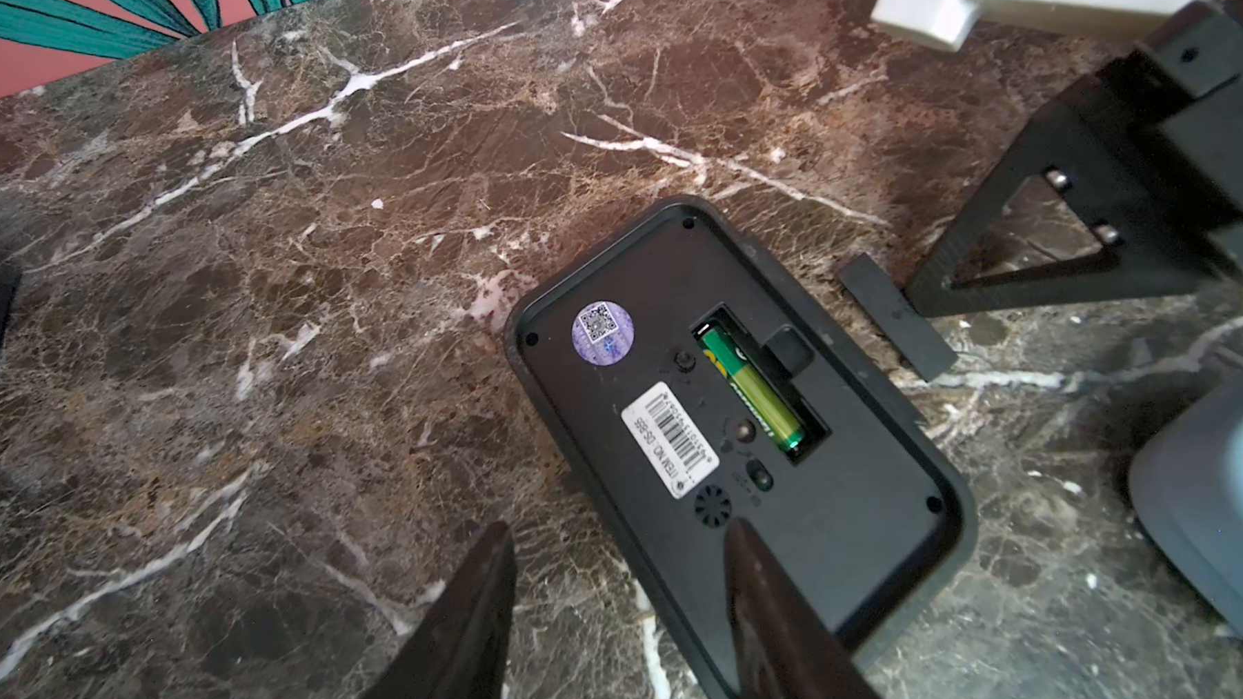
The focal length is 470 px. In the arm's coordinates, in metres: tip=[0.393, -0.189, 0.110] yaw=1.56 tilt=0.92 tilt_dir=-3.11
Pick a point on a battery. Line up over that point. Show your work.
Battery: at (751, 391)
Where the gripper would land: (625, 536)
Gap right in the picture ≈ 0.047 m
Gap up in the picture ≈ 0.045 m
Picture right, in the arm's axes = (cos(yaw), sin(yaw)) = (cos(1.56), sin(1.56)) = (0.011, 1.000)
Picture up, in the arm's axes = (-sin(yaw), cos(yaw)) = (-1.000, 0.011)
Move = gap right · picture right + gap up · picture up = 0.047 · (0.011, 1.000) + 0.045 · (-1.000, 0.011) = (-0.044, 0.047) m
Target = tip + move = (0.393, -0.189) + (-0.044, 0.047) = (0.349, -0.142) m
Distance to move = √((-0.044)² + 0.047²) = 0.064 m
Lined up before the move (within 0.02 m)? 0.064 ≥ 0.02, so no
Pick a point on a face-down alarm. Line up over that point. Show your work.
Face-down alarm: at (844, 501)
Where the gripper would land: (625, 536)
Gap right in the picture ≈ 0.071 m
Gap up in the picture ≈ 0.009 m
Picture right, in the arm's axes = (cos(yaw), sin(yaw)) = (cos(1.56), sin(1.56)) = (0.011, 1.000)
Picture up, in the arm's axes = (-sin(yaw), cos(yaw)) = (-1.000, 0.011)
Move = gap right · picture right + gap up · picture up = 0.071 · (0.011, 1.000) + 0.009 · (-1.000, 0.011) = (-0.008, 0.071) m
Target = tip + move = (0.393, -0.189) + (-0.008, 0.071) = (0.385, -0.118) m
Distance to move = √((-0.008)² + 0.071²) = 0.071 m
Lined up before the move (within 0.02 m)? 0.071 ≥ 0.02, so no
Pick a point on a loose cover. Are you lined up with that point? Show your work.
Loose cover: at (896, 315)
Where the gripper would land: (625, 536)
Gap right in the picture ≈ 0.119 m
Gap up in the picture ≈ 0.079 m
Picture right, in the arm's axes = (cos(yaw), sin(yaw)) = (cos(1.56), sin(1.56)) = (0.011, 1.000)
Picture up, in the arm's axes = (-sin(yaw), cos(yaw)) = (-1.000, 0.011)
Move = gap right · picture right + gap up · picture up = 0.119 · (0.011, 1.000) + 0.079 · (-1.000, 0.011) = (-0.078, 0.120) m
Target = tip + move = (0.393, -0.189) + (-0.078, 0.120) = (0.315, -0.069) m
Distance to move = √((-0.078)² + 0.120²) = 0.143 m
Lined up (within 0.02 m)? 0.143 ≥ 0.02, so no
